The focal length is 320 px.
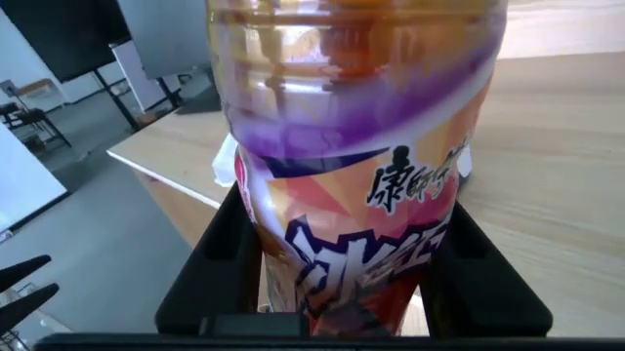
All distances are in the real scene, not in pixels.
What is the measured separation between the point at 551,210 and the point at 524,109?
0.648 feet

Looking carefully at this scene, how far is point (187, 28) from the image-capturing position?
0.922 m

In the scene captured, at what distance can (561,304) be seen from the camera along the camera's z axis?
24.9 cm

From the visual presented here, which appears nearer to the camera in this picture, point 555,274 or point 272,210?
point 272,210

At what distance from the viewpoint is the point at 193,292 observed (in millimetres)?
73

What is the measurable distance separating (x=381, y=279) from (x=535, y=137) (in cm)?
41.8

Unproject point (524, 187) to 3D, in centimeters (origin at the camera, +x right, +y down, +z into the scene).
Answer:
(23.3, 1.0, 34.5)

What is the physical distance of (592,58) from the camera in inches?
19.55

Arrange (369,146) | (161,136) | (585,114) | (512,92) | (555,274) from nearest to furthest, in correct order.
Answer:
(369,146), (555,274), (585,114), (512,92), (161,136)

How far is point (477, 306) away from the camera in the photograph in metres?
0.068

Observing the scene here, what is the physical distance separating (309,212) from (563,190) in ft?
1.191

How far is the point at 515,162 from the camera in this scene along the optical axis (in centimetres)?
37.7

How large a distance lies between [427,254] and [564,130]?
42.5 centimetres

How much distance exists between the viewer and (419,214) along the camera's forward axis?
7.4 centimetres

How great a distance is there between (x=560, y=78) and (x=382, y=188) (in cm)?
57.0

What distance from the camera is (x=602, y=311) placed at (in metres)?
0.237

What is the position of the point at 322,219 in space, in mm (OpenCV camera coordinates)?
(3, 9, 72)

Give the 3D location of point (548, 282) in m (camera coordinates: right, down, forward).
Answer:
(0.198, 0.086, 0.264)

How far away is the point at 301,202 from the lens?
0.071 metres

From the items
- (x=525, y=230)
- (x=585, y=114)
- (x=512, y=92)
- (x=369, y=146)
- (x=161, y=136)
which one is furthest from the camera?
(x=161, y=136)

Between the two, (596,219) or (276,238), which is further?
(596,219)
